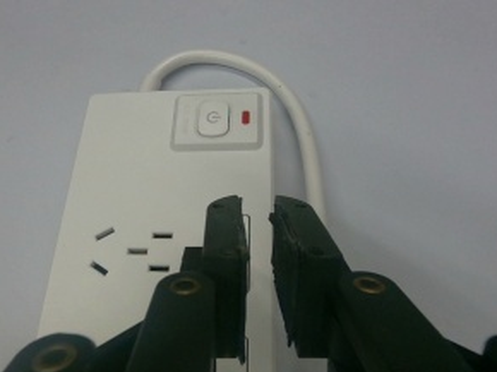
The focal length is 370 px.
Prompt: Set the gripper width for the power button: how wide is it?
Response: approx. 1.3cm

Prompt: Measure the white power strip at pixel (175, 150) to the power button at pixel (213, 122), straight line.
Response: approx. 2.0cm

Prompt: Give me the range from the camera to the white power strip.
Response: approx. 15.7cm

